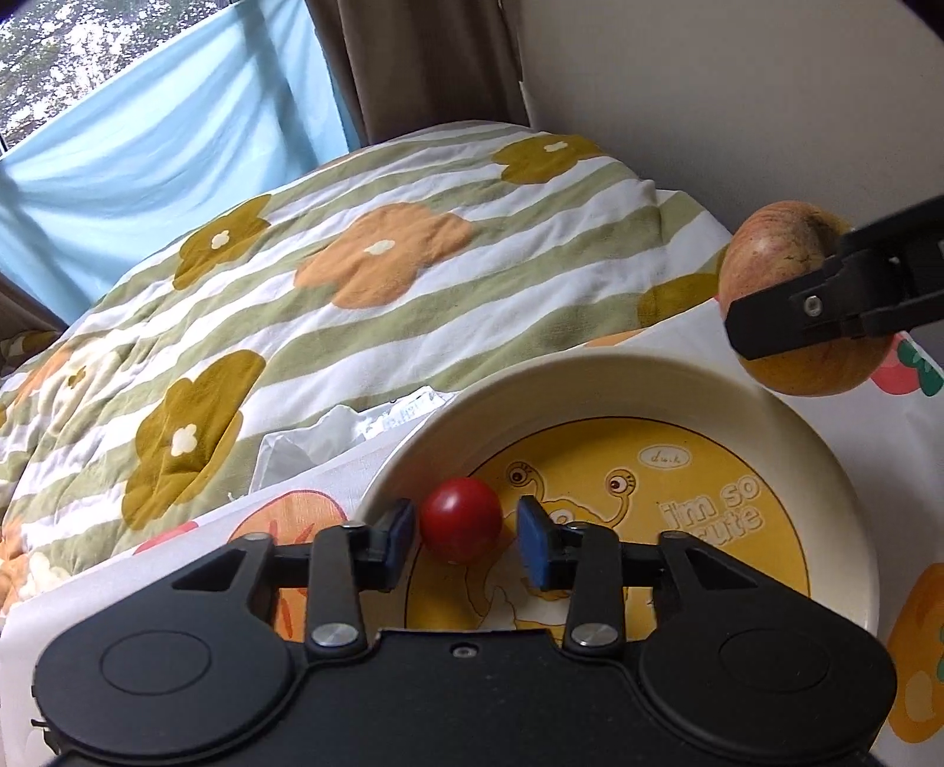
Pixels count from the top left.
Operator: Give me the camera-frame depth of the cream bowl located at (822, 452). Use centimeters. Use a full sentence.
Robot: Seen from the camera, the cream bowl located at (822, 452) lies at a depth of 13.1 centimeters.
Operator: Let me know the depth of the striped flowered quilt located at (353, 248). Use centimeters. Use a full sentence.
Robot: The z-distance from the camera to the striped flowered quilt located at (353, 248) is 67.2 centimeters.
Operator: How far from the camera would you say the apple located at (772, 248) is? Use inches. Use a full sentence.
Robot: The camera is separated from the apple located at (772, 248) by 4.1 inches.
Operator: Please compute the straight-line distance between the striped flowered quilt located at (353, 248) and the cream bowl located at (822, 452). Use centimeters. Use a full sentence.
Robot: The segment joining the striped flowered quilt located at (353, 248) and the cream bowl located at (822, 452) has a length of 69.0 centimeters.
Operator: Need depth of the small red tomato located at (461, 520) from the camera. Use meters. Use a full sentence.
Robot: The distance between the lens and the small red tomato located at (461, 520) is 0.155 meters.
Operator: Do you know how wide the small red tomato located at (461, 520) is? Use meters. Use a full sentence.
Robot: Side to side, the width of the small red tomato located at (461, 520) is about 0.033 meters.
